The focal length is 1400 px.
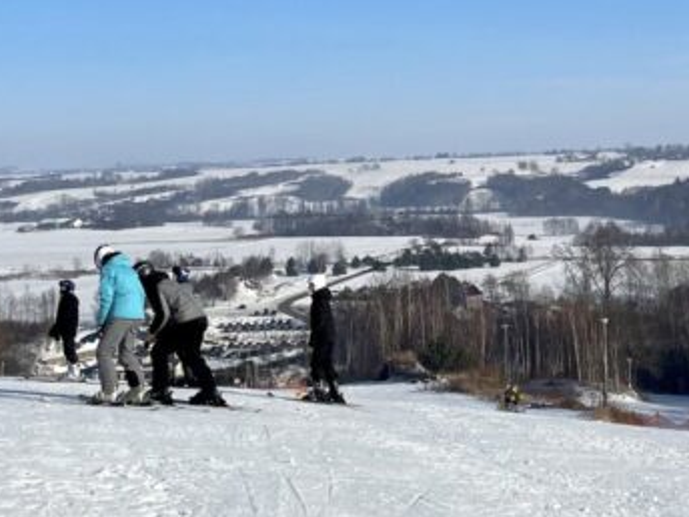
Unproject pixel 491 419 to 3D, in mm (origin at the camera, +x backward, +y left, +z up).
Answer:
(-16337, -1731, -1896)

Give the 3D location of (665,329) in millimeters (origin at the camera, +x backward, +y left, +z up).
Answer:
(-75349, -17526, -3878)

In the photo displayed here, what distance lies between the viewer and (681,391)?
229ft

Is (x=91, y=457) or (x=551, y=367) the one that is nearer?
(x=91, y=457)

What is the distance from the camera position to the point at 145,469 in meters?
9.93

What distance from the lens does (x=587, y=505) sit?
947 centimetres

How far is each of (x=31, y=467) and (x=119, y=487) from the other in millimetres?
922

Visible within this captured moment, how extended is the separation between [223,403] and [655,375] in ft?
194

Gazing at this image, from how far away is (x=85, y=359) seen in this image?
50168 mm

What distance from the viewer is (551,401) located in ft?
179

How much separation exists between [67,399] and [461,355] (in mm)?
52933

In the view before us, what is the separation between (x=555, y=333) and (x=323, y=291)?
5928cm

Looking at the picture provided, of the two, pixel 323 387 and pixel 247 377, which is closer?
pixel 323 387

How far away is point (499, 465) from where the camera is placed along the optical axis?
1137 centimetres

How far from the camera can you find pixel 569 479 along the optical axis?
10737 mm

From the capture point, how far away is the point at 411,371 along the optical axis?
2694 inches

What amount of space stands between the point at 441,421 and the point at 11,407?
15.3 feet

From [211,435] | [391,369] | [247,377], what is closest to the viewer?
[211,435]

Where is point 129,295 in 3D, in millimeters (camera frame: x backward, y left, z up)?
(-14151, 2157, -373)

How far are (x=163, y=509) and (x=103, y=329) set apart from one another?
234 inches

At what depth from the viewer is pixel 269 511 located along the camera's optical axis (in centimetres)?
865

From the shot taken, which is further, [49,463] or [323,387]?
[323,387]

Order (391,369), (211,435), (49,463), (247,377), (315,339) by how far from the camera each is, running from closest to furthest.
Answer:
(49,463), (211,435), (315,339), (247,377), (391,369)
